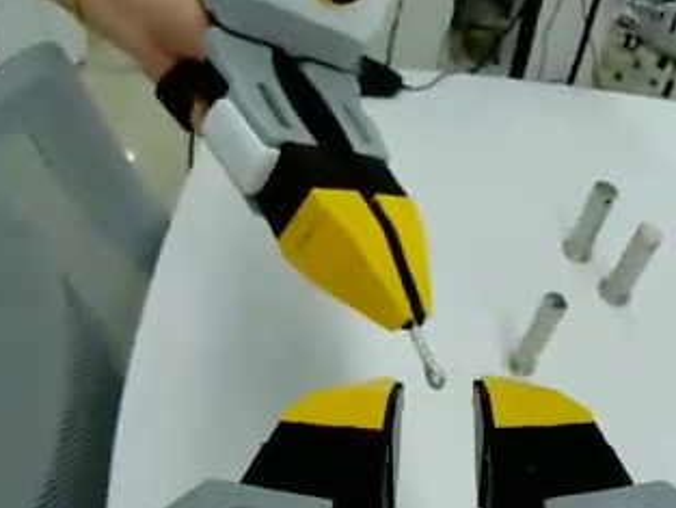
Q: Report the point-to-point distance between pixel (70, 176) and pixel (614, 130). Give it in centimeters.
A: 56.0 cm
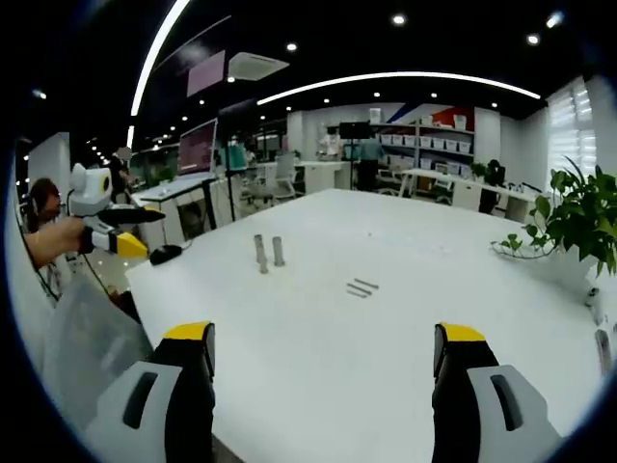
Q: Report the point-to-point distance between pixel (458, 112) and pixel (379, 367). Give it in centimeters.
A: 579.7 cm
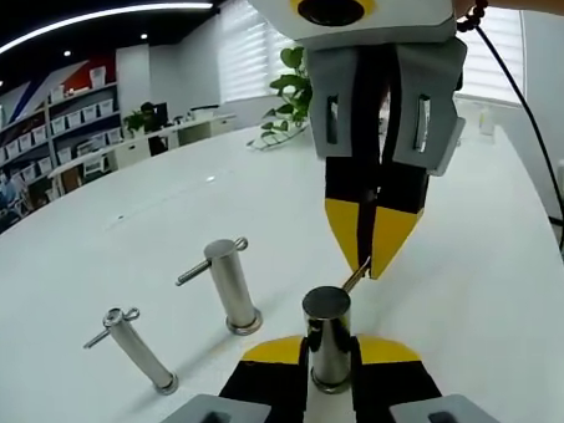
Q: Report the point-to-point distance between pixel (198, 86) and pixel (156, 79). Give it in centimeters.
A: 108.8 cm
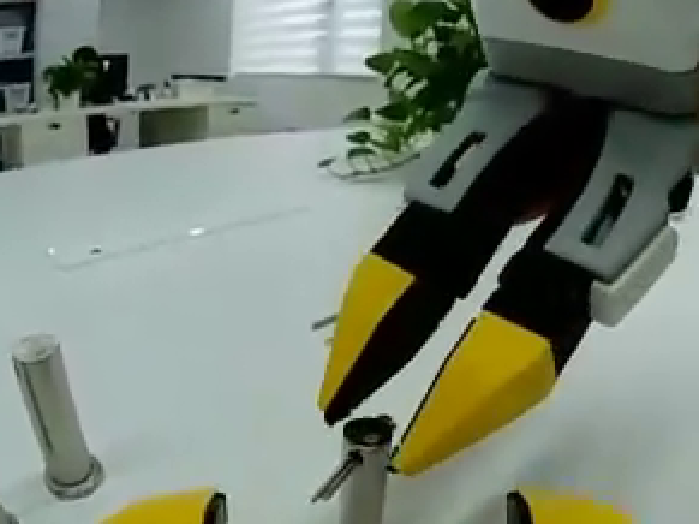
Q: Report the point-to-point distance between pixel (416, 87) and pixel (222, 337). Give it in centimeters.
A: 65.8 cm
